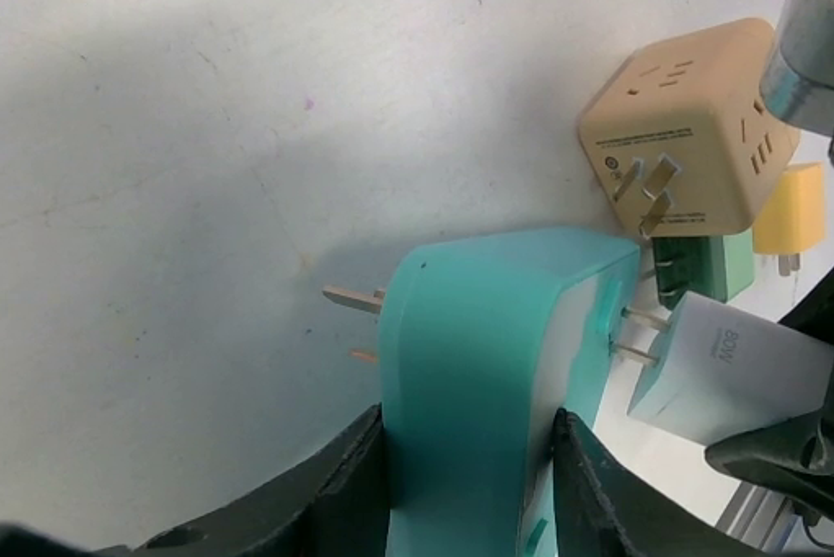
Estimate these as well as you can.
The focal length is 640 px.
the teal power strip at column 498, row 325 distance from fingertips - 40 mm.
